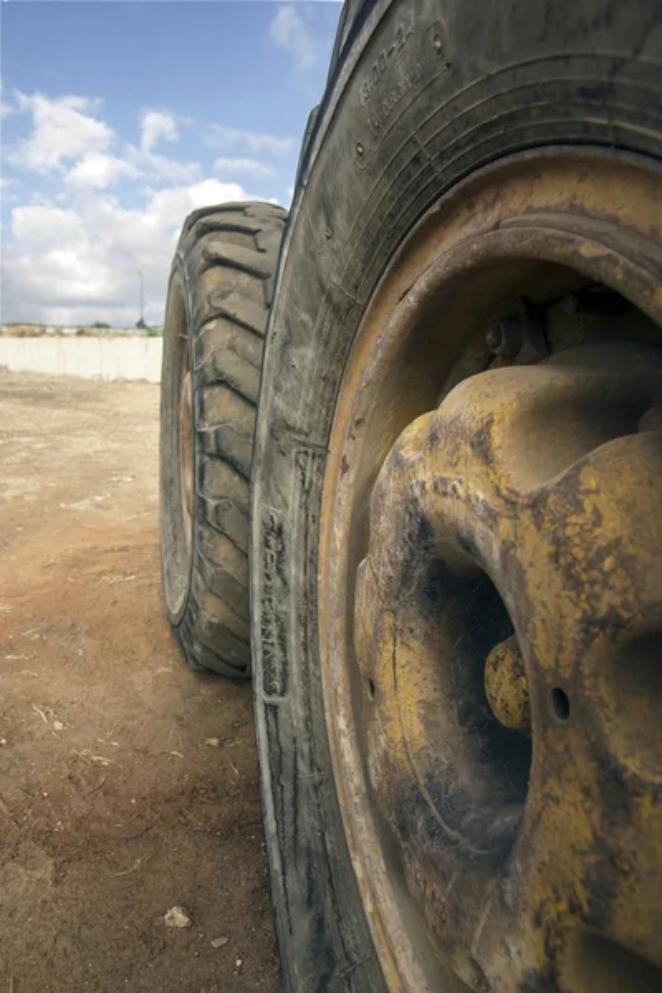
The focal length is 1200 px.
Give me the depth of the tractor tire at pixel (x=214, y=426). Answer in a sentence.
Its depth is about 3.16 m.
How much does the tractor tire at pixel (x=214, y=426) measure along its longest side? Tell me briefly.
About 1.30 m.
